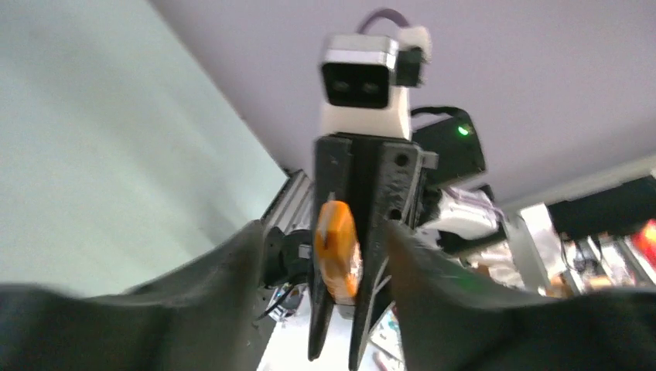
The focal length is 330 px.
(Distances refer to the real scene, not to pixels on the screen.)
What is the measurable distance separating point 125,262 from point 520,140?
0.74 metres

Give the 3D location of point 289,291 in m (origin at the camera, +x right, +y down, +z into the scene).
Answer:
(-0.080, 0.208, 0.655)

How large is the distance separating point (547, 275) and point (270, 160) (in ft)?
3.06

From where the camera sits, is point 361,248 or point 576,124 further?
point 576,124

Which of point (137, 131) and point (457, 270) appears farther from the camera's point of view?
point (137, 131)

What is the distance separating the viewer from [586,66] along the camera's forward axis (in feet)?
1.91

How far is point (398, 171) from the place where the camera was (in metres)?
0.20

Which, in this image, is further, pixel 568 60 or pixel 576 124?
pixel 576 124

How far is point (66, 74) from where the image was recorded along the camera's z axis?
475 mm

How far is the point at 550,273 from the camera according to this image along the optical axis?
1045 millimetres

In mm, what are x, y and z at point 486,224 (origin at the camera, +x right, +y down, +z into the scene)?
(216, 53, 460)

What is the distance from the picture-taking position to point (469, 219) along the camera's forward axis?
434 mm

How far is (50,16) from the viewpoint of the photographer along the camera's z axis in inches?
19.28

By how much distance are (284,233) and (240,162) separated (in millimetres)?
177

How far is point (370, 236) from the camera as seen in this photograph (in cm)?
18.9

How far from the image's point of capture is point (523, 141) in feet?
2.25

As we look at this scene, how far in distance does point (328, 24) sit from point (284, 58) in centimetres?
11.9
